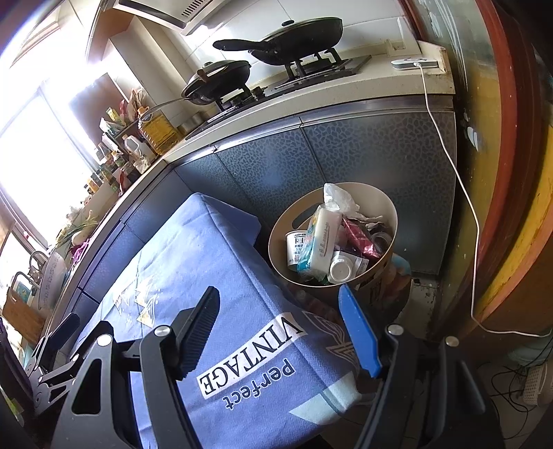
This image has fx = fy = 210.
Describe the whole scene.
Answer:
A kitchen counter runs along the back, with two dark pans on a gas hob and assorted kitchen items near a bright window. Below it are dark grey cabinet fronts, a blue cloth with printed words, and a round brown container holding packaging and other discarded items. Black gripper parts reach in from the bottom of the view, and a white cable hangs down on the right.
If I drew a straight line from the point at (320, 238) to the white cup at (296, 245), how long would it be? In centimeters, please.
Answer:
7.4cm.
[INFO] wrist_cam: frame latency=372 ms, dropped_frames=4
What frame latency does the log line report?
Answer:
The log line reports a frame latency of 372 ms.
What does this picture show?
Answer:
It shows a kitchen seen at an angle, with black pans on a gas stove, a filled round container below the counter, and black gripper fingers in the foreground.
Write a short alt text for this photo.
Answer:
A tilted view of a kitchen with a round bin of rubbish beside a blue cloth.
